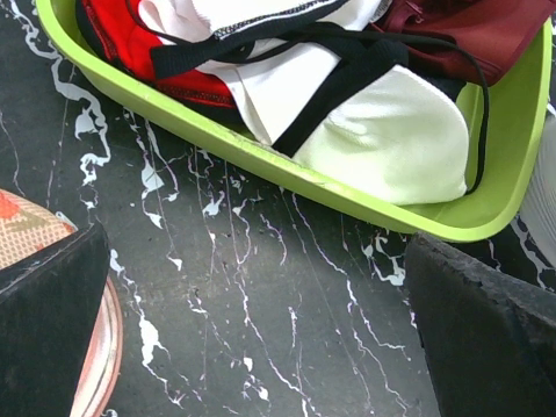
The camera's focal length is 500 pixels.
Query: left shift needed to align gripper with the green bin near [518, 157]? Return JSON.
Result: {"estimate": false}
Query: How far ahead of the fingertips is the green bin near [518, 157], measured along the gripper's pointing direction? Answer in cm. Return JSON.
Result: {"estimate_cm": 16.4}
